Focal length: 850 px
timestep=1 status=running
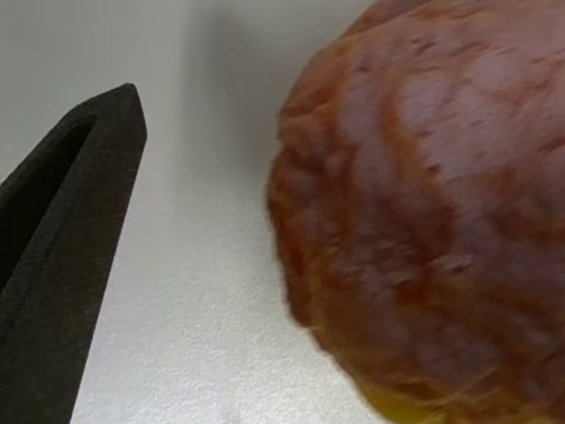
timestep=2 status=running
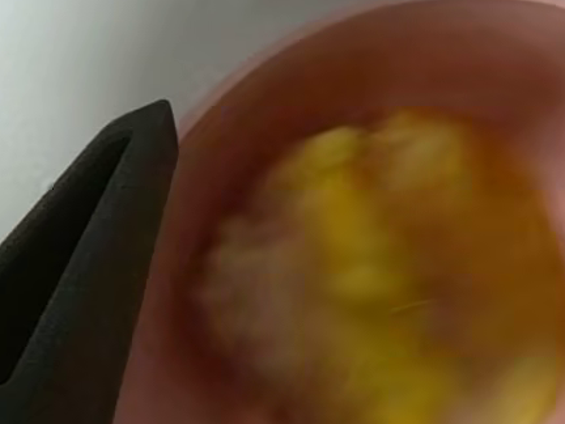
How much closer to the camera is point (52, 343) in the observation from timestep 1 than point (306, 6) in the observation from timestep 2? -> 15.7 centimeters
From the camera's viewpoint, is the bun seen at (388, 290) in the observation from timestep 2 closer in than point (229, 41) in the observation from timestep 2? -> Yes
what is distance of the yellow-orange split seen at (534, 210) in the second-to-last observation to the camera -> 9.1 centimeters
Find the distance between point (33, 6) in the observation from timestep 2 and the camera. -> 24.6 centimeters
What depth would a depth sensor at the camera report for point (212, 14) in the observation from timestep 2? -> 24.8 centimeters
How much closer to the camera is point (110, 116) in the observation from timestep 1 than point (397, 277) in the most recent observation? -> 8.0 centimeters
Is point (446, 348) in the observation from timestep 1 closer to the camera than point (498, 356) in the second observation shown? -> Yes
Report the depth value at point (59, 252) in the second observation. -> 9.5 centimeters
